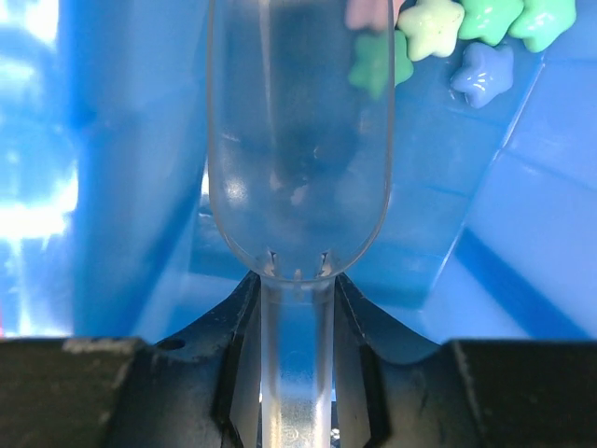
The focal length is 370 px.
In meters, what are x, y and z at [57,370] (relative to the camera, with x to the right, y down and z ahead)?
(-0.022, 0.013, 0.033)

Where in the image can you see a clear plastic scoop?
[298, 159]

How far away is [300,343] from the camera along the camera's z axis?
11.7 cm

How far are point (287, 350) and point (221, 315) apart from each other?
0.03 m

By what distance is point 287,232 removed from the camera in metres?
0.12

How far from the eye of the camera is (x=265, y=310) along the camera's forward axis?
0.12 meters

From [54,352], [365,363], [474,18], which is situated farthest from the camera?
[474,18]

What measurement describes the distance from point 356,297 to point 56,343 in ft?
0.28

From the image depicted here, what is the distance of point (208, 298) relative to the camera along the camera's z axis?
8.35 inches

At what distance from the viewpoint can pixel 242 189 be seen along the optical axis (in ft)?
0.39

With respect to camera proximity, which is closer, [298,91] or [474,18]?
[298,91]

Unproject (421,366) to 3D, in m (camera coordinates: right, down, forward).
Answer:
(0.014, 0.016, 0.042)

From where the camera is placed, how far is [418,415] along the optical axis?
0.04m

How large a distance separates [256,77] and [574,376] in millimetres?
112

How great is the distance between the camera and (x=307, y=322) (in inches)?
4.64

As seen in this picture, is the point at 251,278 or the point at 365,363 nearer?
the point at 365,363

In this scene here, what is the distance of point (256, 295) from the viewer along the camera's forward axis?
11.4cm

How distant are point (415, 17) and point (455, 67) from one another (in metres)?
0.04
